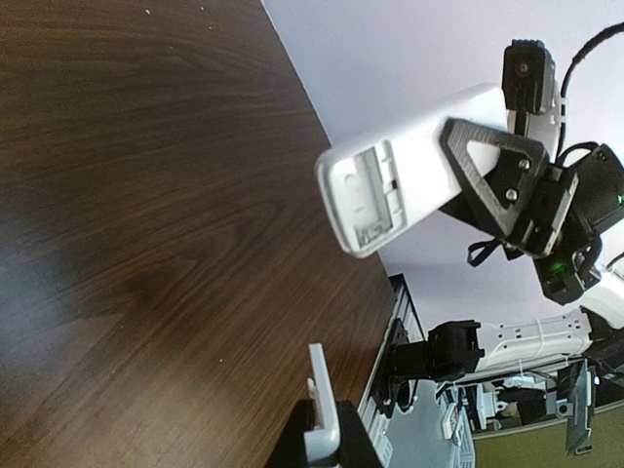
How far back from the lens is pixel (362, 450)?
I'd say 6.4 cm.
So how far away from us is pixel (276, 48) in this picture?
Estimated at 50.4 cm.
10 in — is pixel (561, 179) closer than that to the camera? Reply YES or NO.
YES
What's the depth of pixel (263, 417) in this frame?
I'd say 25.8 cm.
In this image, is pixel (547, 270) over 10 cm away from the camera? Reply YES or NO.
YES
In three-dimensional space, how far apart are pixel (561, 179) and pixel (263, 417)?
29.4 cm
